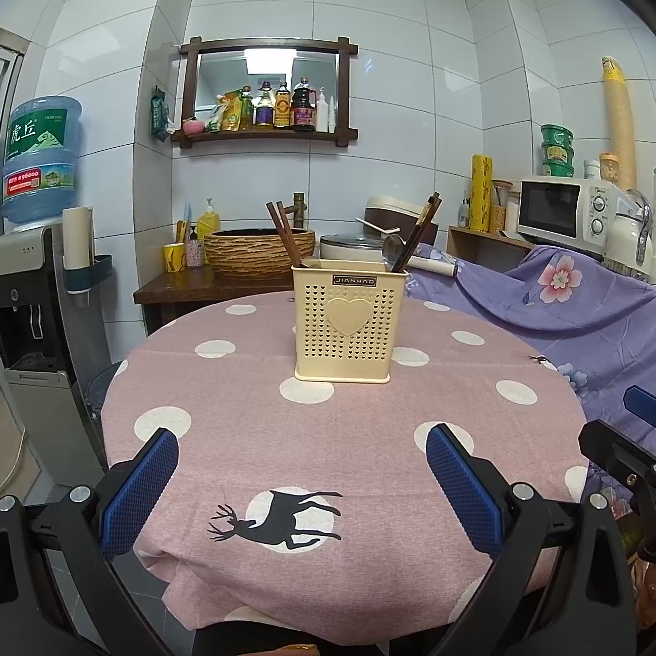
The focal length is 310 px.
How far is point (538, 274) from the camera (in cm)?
76.2
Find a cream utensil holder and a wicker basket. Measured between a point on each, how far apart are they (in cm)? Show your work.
Cream utensil holder: pixel (347, 304), depth ≈ 37.9 cm
Wicker basket: pixel (237, 254), depth ≈ 89.7 cm
Offset across the image ≈ 33.0 cm
Depth offset = 89.7 - 37.9 = 51.8 cm
Distance = sqrt(offset across the image^2 + depth offset^2) = sqrt(33.0^2 + 51.8^2) = 61.4 cm
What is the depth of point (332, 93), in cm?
105.8
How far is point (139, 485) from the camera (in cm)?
7.8
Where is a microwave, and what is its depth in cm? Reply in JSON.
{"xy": [546, 219], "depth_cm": 81.4}
